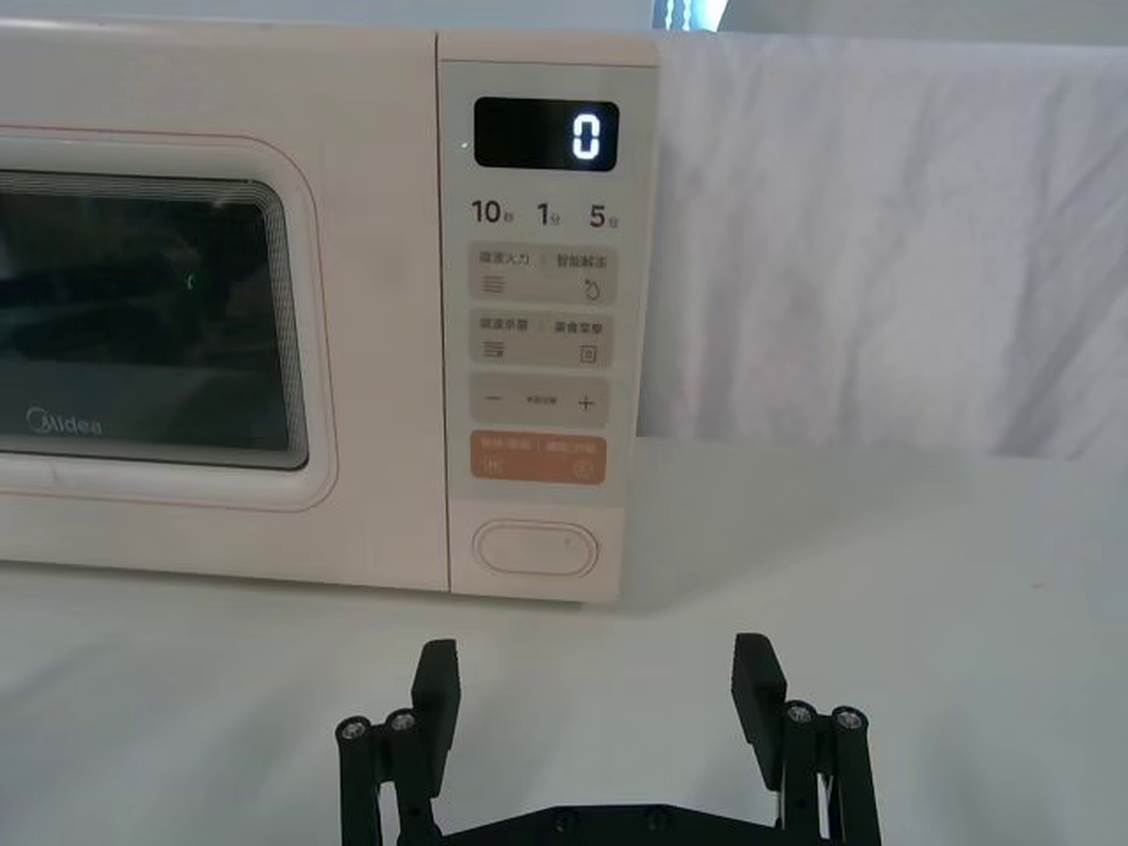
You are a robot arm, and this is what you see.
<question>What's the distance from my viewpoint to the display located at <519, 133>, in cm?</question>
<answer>roughly 25.2 centimeters</answer>
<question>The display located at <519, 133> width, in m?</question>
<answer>roughly 0.023 meters</answer>
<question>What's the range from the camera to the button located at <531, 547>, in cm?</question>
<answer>roughly 32.1 centimeters</answer>
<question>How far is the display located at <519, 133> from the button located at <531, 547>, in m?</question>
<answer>roughly 0.176 meters</answer>
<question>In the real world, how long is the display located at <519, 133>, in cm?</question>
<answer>roughly 5.2 centimeters</answer>
